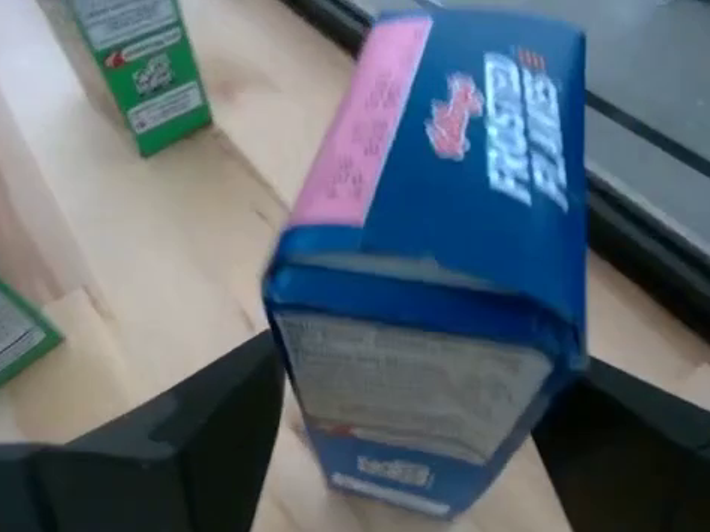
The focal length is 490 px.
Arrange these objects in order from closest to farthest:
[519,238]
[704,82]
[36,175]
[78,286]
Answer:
[519,238], [78,286], [36,175], [704,82]

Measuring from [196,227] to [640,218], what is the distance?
197 mm

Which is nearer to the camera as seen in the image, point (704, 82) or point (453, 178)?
point (453, 178)

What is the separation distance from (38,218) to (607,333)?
0.846ft

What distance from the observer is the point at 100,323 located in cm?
19.5

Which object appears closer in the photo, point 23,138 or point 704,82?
point 23,138

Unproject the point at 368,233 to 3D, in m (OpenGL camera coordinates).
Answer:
(0.002, 0.004, -0.062)

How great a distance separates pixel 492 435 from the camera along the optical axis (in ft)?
0.275

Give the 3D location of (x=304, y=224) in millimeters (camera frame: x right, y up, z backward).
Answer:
(-7, 5, -65)

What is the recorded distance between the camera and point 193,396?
72mm

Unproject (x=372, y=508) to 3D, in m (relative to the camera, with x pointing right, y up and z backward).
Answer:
(0.006, -0.078, -0.155)

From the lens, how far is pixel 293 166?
9.74 inches

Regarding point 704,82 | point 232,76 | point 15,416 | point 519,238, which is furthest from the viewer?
point 704,82

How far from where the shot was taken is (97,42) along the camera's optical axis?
20.0 cm

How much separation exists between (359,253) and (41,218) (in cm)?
22.4

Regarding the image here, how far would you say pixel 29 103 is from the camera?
27.9 centimetres

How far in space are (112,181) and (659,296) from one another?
257 millimetres

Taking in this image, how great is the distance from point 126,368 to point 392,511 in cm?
11.1

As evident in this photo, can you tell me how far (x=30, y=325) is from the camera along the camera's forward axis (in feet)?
0.569

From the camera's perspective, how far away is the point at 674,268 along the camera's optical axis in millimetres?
192

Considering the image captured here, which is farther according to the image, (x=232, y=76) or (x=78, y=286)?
(x=232, y=76)

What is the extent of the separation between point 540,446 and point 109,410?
0.150 m

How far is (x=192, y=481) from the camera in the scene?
6.1 centimetres
